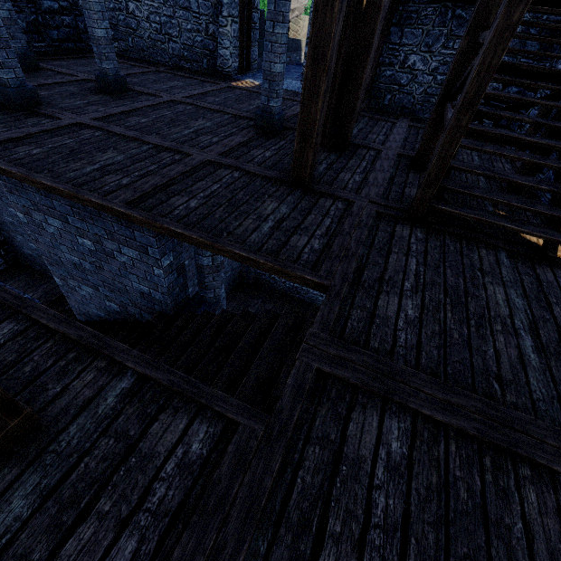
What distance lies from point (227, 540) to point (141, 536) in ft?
1.48

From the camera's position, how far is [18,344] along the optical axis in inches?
87.5

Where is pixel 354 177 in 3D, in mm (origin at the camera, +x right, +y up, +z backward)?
(1355, 1891, -5340)

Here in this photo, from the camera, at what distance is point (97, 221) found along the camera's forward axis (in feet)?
13.7

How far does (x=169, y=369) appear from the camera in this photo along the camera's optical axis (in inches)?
85.5

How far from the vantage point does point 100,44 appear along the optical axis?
7071 mm

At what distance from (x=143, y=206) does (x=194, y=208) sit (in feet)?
2.16

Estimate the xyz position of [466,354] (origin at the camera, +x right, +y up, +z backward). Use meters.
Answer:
(1.69, -0.67, -2.63)

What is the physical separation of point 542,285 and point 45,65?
13.8 meters

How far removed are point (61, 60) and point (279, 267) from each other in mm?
12838

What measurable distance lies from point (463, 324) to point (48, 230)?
6201 mm

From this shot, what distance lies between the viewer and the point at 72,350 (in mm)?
2234

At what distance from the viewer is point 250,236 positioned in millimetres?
3609

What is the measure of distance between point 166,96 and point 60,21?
691cm

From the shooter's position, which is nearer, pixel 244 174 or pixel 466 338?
pixel 466 338

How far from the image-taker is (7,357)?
2136mm

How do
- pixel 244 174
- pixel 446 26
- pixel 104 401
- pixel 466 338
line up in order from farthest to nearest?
1. pixel 446 26
2. pixel 244 174
3. pixel 466 338
4. pixel 104 401

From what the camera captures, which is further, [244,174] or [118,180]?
[244,174]

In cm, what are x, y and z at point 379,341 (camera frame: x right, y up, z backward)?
(90, -55, -262)

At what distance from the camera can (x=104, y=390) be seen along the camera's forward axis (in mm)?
2038

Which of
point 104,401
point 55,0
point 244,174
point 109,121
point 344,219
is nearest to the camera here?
point 104,401

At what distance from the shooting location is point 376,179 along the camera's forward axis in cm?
531

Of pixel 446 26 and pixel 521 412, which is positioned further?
pixel 446 26
